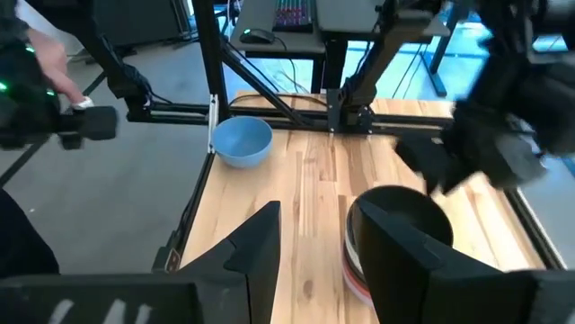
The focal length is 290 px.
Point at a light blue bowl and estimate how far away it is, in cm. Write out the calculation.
Location: (243, 134)
Endpoints: (212, 142), (271, 142)
Span in the image = 271 - 212 = 59 px
Physical span ≈ 14.8 cm
Depth = focal length * physical span / span in the image = 290 * 14.8 / 59 = 72.7 cm
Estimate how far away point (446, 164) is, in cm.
36.7
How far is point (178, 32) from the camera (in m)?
3.150
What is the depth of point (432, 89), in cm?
266.4
